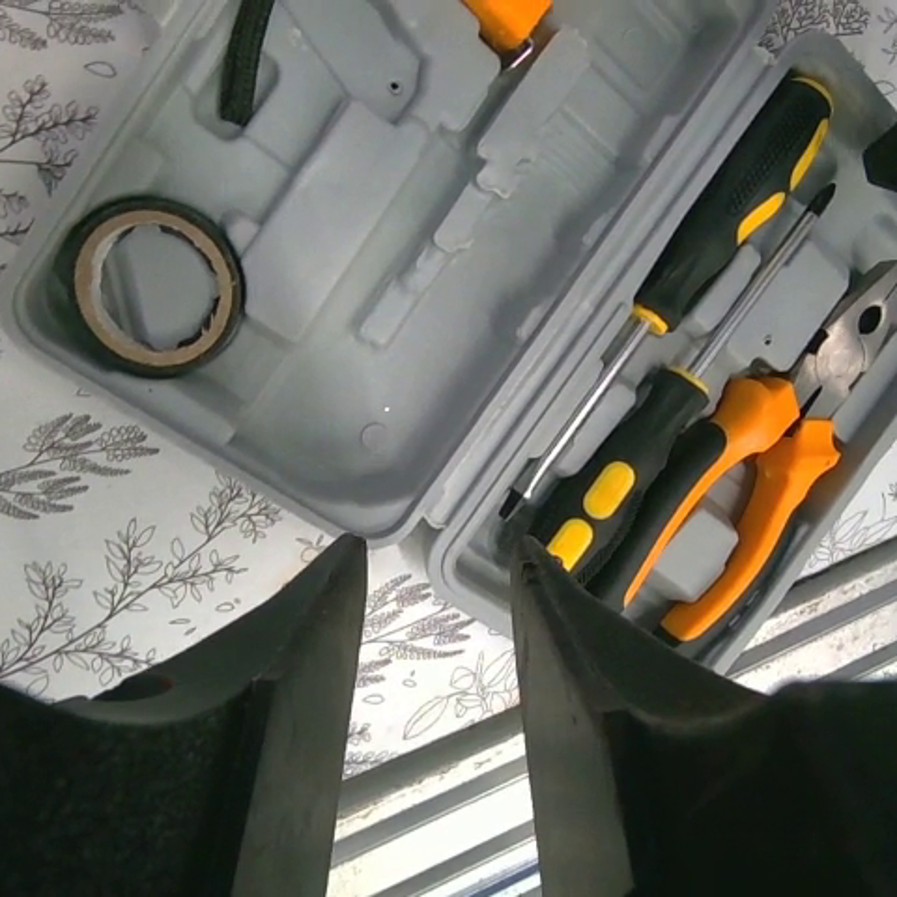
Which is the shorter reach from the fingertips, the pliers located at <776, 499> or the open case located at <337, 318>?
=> the open case
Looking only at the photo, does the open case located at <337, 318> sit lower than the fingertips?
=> no
